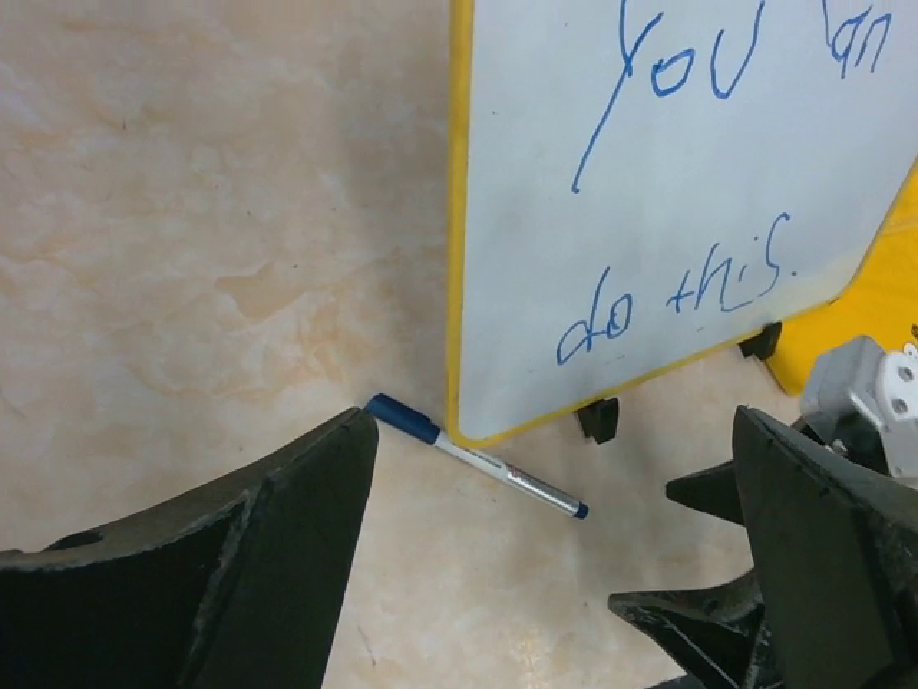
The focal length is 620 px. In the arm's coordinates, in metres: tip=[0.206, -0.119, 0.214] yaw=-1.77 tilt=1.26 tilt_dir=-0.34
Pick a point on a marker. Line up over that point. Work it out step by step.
Marker: pixel (392, 412)
Where the gripper would land: (388, 508)
Gap right in the image ≈ -0.005 m
Gap up in the image ≈ 0.048 m
Image right, in the arm's axes = (cos(yaw), sin(yaw)) = (cos(-1.77), sin(-1.77)) = (-0.198, -0.980)
Image up, in the arm's axes = (-sin(yaw), cos(yaw)) = (0.980, -0.198)
Move = gap right * image right + gap up * image up = -0.005 * (-0.198, -0.980) + 0.048 * (0.980, -0.198) = (0.048, -0.005) m
Goal = tip + move = (0.206, -0.119) + (0.048, -0.005) = (0.254, -0.124) m
Distance to move = sqrt(0.048^2 + (-0.005)^2) = 0.048 m
Lined up to begin with (within 0.02 m)? 0.048 >= 0.02, so no
